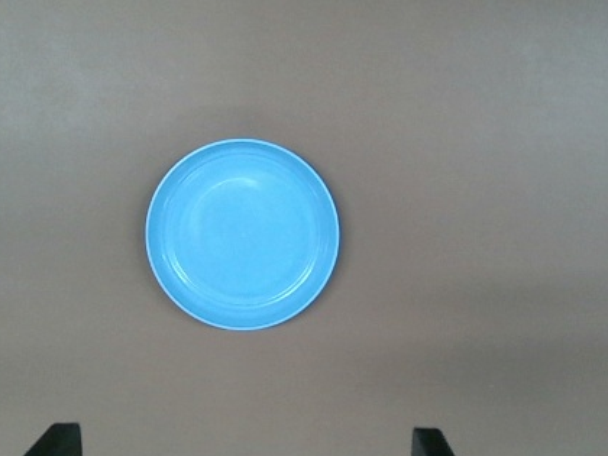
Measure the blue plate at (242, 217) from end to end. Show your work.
Actual size ≈ 19.8 cm
Opposite edges: (146, 234), (338, 234)
Size in the image = 338 - 146 = 192 px
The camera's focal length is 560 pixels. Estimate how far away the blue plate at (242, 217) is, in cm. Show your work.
Depth = focal length · actual size / size in the image = 560 · 19.8 / 192 = 57.8 cm
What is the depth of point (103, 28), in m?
0.574
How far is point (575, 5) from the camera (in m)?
0.578
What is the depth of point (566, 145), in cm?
59.3
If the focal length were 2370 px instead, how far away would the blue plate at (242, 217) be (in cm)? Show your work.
Depth = focal length · actual size / size in the image = 2370 · 19.8 / 192 = 244.4 cm
